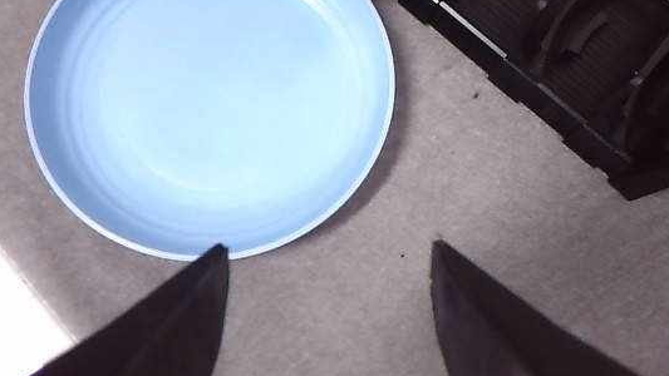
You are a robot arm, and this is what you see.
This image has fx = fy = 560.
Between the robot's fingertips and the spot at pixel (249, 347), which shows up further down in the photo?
The spot at pixel (249, 347) is further down in the photo.

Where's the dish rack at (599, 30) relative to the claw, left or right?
The dish rack at (599, 30) lies to the gripper's right.

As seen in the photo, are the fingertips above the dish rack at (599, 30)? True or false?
False.

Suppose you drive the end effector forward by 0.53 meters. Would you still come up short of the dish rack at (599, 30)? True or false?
False.

